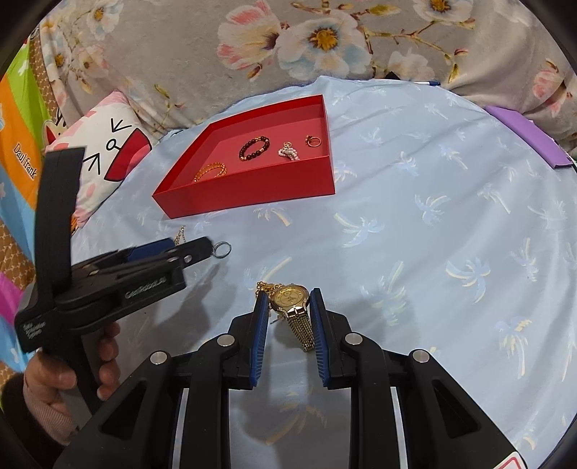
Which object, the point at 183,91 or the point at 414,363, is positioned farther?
the point at 183,91

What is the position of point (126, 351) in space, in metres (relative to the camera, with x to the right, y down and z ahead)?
(-0.179, 0.119, 0.174)

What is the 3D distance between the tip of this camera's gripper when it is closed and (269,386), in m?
0.067

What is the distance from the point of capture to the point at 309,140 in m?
0.325

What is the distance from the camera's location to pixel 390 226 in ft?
0.637

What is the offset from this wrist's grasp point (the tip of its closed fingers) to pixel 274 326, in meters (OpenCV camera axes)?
(-0.013, 0.028, 0.034)

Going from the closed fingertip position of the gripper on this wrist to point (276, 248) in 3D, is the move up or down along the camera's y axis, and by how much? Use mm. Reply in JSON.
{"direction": "up", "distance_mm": 31}

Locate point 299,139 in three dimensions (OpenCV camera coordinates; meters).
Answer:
(0.016, -0.172, 0.343)

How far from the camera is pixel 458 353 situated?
108 millimetres

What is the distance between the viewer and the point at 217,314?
182mm

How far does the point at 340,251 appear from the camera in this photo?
0.192m

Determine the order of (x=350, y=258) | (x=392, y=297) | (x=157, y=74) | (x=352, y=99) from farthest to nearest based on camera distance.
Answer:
(x=157, y=74) → (x=352, y=99) → (x=350, y=258) → (x=392, y=297)

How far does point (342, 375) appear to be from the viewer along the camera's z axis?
6.4 centimetres

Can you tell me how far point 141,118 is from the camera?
0.566 meters

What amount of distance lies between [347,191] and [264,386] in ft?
0.680

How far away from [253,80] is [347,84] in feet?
0.811

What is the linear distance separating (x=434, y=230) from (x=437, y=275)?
0.159 feet

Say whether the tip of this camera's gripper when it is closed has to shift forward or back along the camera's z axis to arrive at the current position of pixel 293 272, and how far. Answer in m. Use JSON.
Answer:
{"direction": "forward", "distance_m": 0.062}

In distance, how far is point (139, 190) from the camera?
0.427 metres

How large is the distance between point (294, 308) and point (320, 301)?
0.058ft

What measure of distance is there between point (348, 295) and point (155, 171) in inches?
20.39

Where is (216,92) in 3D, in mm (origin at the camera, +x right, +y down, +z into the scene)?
(-208, -425, 504)

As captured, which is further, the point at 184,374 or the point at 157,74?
the point at 157,74

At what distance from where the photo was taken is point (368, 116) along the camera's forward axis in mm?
335

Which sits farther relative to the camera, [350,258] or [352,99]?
[352,99]

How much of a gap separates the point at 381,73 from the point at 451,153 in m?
0.350

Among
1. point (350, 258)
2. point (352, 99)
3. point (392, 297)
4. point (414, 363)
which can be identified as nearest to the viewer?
point (414, 363)
